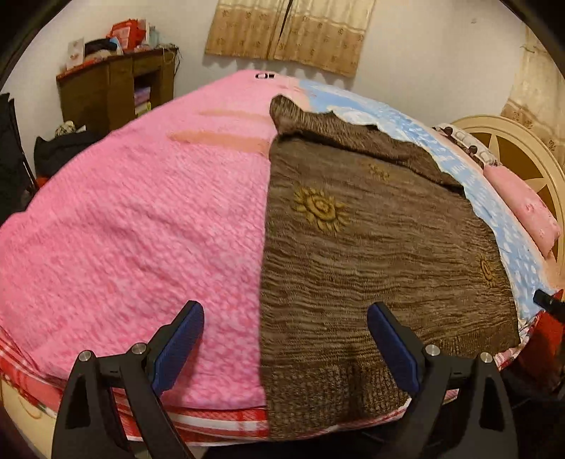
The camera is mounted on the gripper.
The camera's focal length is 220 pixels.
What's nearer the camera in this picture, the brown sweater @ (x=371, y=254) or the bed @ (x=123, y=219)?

the bed

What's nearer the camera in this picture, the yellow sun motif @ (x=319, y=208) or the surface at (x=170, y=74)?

the yellow sun motif @ (x=319, y=208)

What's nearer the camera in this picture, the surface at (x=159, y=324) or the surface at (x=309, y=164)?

the surface at (x=159, y=324)

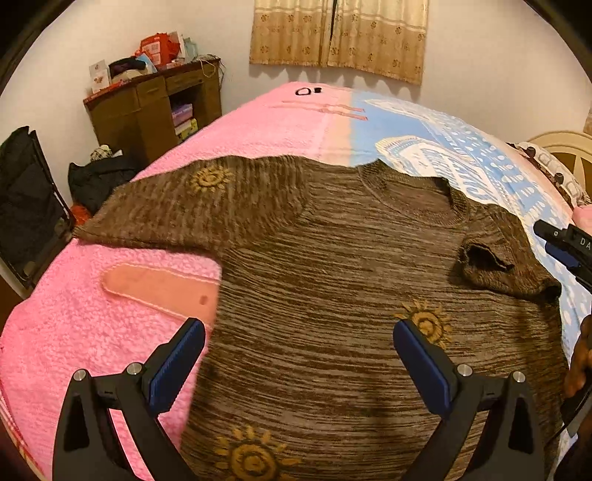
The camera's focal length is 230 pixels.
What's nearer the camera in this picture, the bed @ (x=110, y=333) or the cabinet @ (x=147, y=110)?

the bed

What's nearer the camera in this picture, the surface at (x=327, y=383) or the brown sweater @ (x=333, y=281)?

the surface at (x=327, y=383)

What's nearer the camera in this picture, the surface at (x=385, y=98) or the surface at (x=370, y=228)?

the surface at (x=370, y=228)

